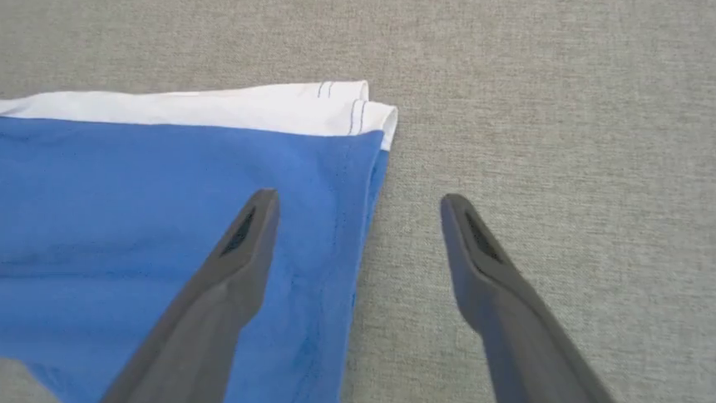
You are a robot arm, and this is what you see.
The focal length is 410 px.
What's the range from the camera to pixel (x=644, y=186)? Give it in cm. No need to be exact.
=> approximately 16 cm
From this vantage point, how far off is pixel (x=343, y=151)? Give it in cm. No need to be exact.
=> approximately 17 cm
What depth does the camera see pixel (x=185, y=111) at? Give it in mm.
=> approximately 198 mm
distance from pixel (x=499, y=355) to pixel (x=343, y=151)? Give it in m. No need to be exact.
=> approximately 0.11 m
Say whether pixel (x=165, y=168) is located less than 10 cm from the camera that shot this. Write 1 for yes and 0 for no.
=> 0
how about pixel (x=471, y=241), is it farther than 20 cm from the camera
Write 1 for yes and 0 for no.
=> 0
